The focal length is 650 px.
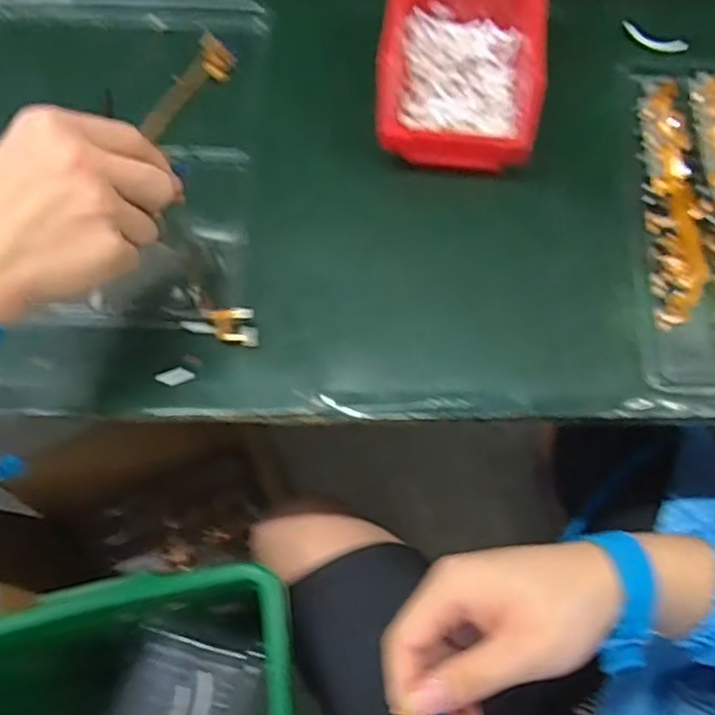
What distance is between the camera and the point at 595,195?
486 millimetres

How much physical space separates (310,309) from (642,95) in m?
0.31

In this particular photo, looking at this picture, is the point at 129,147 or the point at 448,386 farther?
the point at 448,386

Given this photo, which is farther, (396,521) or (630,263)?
(396,521)

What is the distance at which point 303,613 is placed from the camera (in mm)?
544

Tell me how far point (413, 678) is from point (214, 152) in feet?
1.32

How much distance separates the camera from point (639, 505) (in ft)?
1.81

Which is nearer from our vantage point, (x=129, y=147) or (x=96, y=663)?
(x=129, y=147)

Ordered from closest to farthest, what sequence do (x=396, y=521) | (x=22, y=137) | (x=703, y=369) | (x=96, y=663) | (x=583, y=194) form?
(x=22, y=137) → (x=703, y=369) → (x=583, y=194) → (x=96, y=663) → (x=396, y=521)

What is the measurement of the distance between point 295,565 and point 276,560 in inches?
0.76

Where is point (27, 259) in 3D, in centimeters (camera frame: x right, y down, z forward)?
(-16.1, -4.6, 34.4)

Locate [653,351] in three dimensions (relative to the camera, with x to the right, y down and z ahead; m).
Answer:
(0.206, -0.003, 0.439)

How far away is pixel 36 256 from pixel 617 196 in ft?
1.26

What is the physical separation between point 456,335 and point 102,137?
0.24 metres

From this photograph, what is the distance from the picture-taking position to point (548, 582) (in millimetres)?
280

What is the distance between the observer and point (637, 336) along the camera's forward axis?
446 mm

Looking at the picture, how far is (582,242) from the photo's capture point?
1.569 ft

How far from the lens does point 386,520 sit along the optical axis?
104.2 centimetres

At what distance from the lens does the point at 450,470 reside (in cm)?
105.6

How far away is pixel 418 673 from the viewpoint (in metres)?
0.28

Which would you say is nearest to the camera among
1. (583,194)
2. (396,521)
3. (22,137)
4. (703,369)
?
(22,137)

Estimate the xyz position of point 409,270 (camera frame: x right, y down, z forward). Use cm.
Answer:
(3.9, -6.0, 47.1)

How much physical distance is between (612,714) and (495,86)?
475 millimetres
